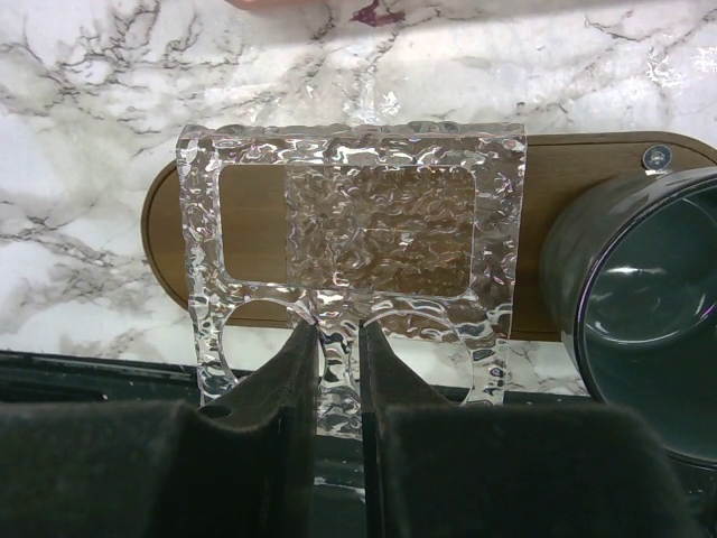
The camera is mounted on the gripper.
**Which of the surface at x=354, y=297 and the surface at x=219, y=401 is at the front, depth-wise?**
surface at x=219, y=401

**How far does the camera sit from the surface at x=527, y=335, in centimetres? Digits only.**
22.3

**From the viewpoint of this shot, is the surface at x=657, y=331 under 41 cm away? True or false?**
true

